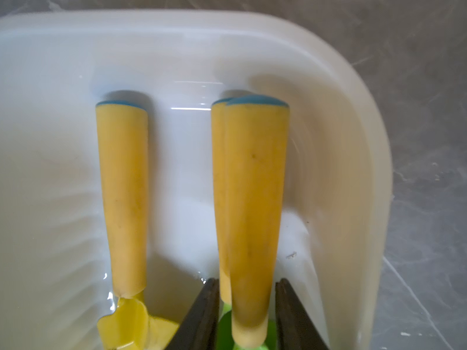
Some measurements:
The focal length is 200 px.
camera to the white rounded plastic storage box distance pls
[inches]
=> 2.9
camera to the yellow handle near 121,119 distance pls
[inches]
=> 4.1
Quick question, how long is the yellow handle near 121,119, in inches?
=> 4.0
